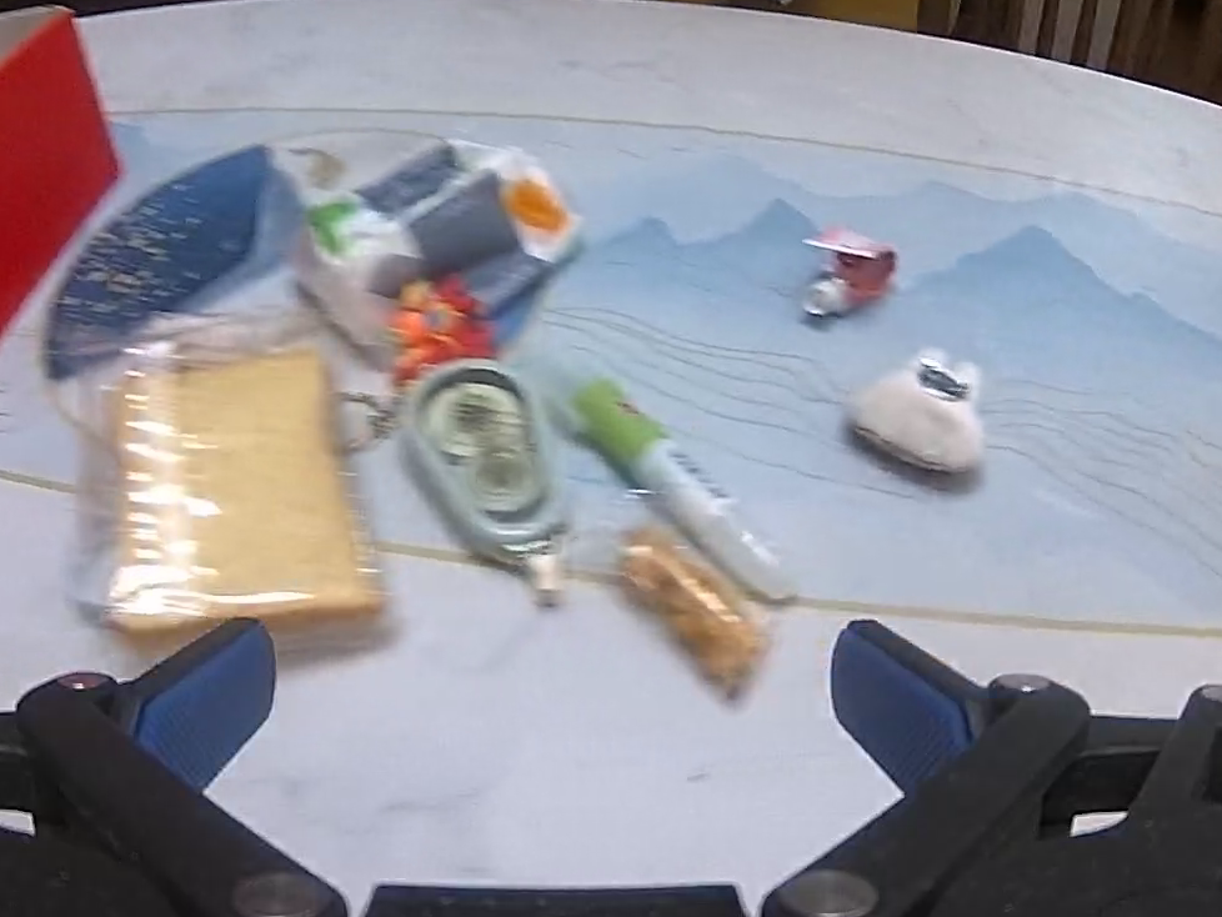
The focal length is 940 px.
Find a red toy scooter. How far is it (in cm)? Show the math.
Position in the image: (847, 279)
Endpoints: (848, 313), (853, 232)
Span in the image = sqrt((853 - 848)^2 + (313 - 232)^2) = 81 px
True span ≈ 3.4 cm
Distance from the camera = focal length * true span / span in the image = 940 * 3.4 / 81 = 39.5 cm
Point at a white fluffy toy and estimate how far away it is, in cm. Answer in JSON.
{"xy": [922, 410], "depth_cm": 31.2}
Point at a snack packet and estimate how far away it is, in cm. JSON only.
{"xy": [697, 597], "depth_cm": 27.5}
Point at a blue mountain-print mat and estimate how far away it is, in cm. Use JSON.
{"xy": [1053, 360], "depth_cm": 36.4}
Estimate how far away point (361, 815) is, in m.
0.244
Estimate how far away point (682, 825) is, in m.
0.241
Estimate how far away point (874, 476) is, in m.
0.325
